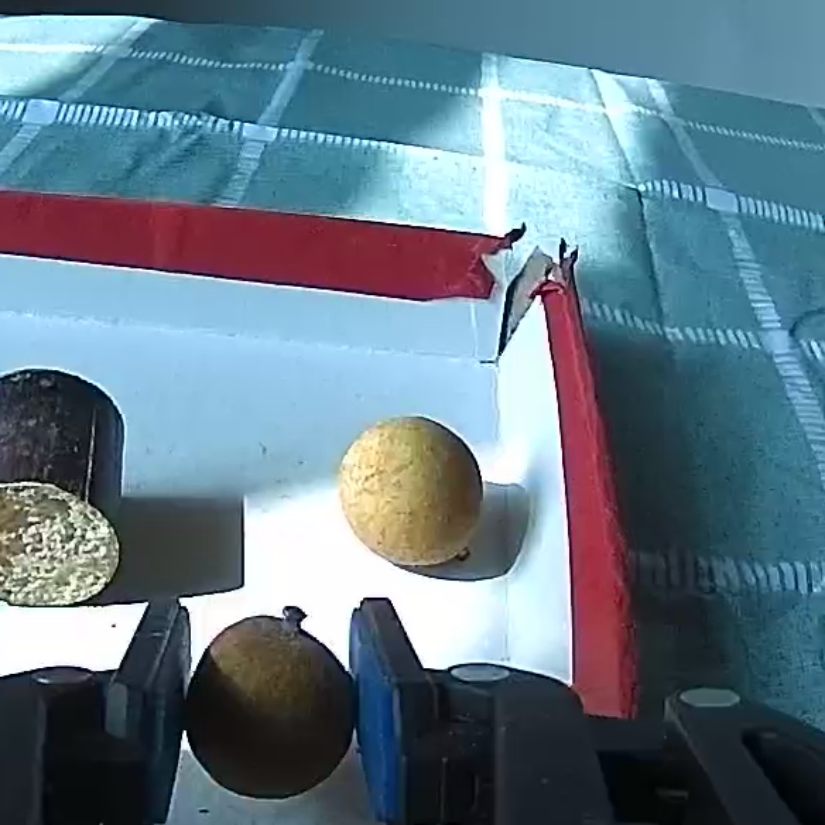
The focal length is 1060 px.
Any idea how wide the brown longan is? Reply in plain English.
Answer: Best guess: 22 mm.
Q: distance between the red-rimmed white tray seen at column 26, row 216 and the brown longan seen at column 270, row 707? Reply in plain English.
Answer: Somewhere around 185 mm.
What's the depth of the brown longan in this frame? Reply in plain English.
Answer: 125 mm from the camera.
